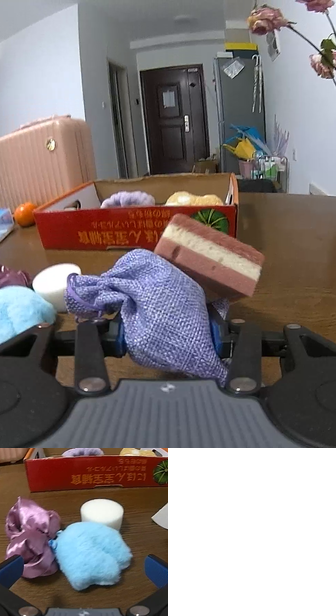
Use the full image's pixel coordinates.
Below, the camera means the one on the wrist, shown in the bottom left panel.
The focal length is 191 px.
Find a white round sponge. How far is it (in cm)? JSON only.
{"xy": [102, 512], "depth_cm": 25.8}
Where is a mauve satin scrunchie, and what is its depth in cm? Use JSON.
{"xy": [30, 532], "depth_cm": 19.5}
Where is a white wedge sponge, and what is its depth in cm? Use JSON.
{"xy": [166, 516], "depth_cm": 27.1}
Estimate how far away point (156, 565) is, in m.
0.117
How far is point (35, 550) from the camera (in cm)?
18.0
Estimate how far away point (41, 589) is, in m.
0.192
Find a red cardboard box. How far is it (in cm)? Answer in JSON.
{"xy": [101, 476], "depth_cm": 37.0}
